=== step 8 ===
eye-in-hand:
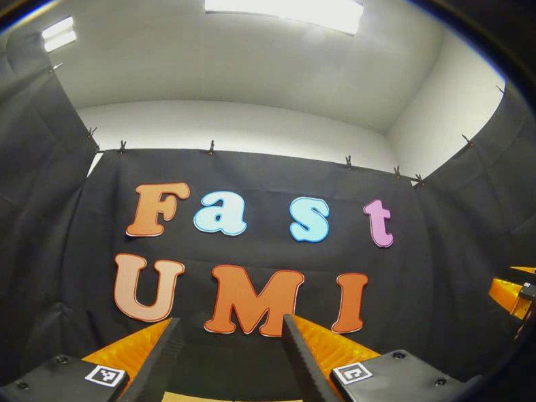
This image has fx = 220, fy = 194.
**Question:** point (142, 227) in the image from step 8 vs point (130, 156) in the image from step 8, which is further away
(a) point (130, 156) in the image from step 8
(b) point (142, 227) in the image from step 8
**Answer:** a

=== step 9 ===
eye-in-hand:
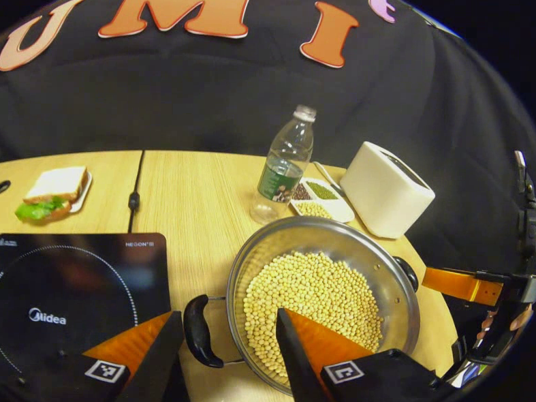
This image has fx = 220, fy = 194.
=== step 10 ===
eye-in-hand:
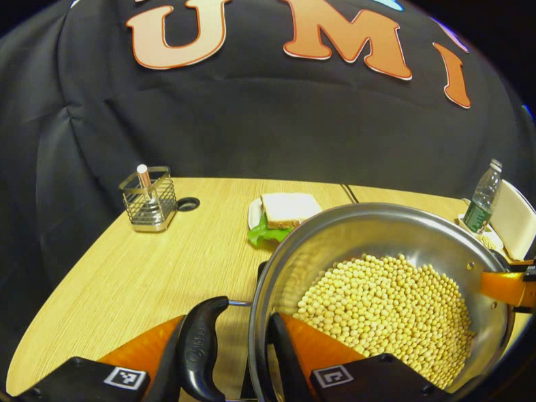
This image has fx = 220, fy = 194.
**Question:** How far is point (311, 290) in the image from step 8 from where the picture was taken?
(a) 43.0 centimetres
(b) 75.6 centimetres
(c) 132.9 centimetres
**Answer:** b

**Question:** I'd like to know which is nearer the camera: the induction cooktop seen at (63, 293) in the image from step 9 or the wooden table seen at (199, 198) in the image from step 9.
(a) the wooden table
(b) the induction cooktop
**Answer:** b

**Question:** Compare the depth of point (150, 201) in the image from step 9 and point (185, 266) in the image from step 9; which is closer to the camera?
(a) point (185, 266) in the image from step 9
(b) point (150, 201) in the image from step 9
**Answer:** a

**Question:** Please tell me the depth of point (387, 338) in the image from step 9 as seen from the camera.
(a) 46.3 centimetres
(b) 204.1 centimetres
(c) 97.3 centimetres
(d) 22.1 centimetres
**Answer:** d

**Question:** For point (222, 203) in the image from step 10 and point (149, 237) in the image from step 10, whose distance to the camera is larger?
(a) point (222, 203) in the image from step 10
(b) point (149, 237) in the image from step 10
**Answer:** a

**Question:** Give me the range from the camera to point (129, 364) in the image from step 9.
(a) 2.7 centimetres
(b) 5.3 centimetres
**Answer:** b

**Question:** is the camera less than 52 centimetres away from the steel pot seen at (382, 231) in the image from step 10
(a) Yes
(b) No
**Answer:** a

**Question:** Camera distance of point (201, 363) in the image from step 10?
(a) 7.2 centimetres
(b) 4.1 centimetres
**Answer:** a

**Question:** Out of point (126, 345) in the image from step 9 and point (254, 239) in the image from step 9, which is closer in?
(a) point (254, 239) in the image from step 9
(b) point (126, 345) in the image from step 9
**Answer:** b

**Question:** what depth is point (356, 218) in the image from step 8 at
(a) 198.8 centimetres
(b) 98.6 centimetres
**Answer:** b

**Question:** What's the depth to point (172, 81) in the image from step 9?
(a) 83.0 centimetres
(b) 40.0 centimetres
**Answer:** b

